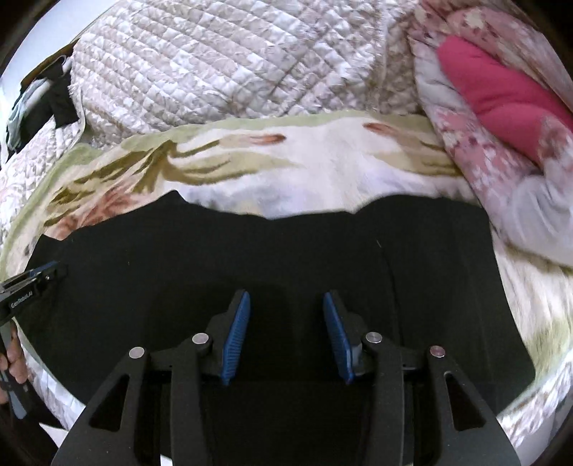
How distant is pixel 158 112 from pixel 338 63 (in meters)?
0.407

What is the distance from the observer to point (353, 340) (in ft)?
0.253

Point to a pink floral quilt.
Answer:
[501,108]

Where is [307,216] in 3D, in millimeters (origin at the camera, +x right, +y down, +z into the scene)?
(18, -20, 178)

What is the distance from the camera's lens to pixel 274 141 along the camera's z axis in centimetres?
30.3

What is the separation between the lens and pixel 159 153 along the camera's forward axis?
330mm

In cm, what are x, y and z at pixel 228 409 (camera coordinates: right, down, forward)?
(-3.1, 9.4, 9.3)

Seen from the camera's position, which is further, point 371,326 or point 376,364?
point 371,326

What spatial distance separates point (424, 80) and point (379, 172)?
29.2cm

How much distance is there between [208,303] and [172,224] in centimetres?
9.5

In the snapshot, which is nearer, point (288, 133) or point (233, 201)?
point (233, 201)

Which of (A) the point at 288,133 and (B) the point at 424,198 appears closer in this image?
(B) the point at 424,198

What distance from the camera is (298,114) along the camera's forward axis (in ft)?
1.278

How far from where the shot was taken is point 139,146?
36.5 centimetres

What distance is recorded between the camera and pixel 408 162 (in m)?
0.241

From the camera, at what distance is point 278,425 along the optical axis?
0.084 m

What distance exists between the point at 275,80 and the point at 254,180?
0.264 metres

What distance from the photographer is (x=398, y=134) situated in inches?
11.01
